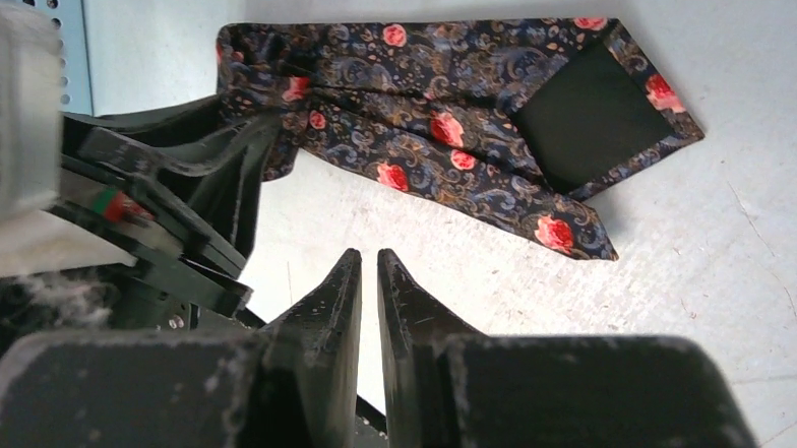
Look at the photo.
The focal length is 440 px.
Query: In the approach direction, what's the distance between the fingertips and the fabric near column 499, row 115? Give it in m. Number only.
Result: 0.075
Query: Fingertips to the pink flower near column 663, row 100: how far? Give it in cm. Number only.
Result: 12.9
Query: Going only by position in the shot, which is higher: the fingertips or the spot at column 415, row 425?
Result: the fingertips
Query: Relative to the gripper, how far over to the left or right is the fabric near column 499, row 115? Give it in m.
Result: right 0.059
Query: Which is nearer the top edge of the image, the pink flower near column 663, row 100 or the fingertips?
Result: the pink flower near column 663, row 100
